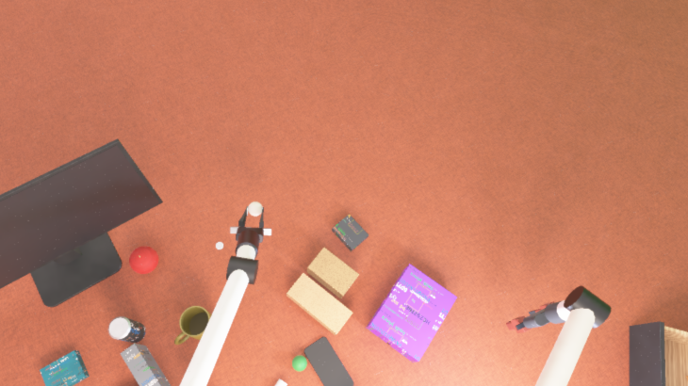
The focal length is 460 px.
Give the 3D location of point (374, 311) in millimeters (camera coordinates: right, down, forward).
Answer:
(85, 331, 1290)

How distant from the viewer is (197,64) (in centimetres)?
152.8

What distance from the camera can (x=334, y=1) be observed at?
1693 mm

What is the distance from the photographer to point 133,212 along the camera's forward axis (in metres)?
1.190

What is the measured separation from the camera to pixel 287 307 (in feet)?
4.154

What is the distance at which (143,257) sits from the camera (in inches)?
47.37

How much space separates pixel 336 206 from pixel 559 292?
0.693 meters

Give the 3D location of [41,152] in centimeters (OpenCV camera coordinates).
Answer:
(-91.8, -12.1, 135.1)

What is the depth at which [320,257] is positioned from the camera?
1267 mm

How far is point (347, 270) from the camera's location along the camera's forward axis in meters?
1.262

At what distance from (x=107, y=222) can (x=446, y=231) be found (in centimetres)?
95.1

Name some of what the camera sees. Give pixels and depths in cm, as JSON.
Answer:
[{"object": "can", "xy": [126, 329], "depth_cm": 107.3}, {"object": "monitor", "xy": [28, 236], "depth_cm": 100.1}, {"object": "box", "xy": [350, 233], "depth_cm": 133.9}]

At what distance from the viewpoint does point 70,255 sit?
1.202 meters

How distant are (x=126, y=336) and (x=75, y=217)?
30.8 cm

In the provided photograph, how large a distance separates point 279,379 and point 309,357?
0.316ft
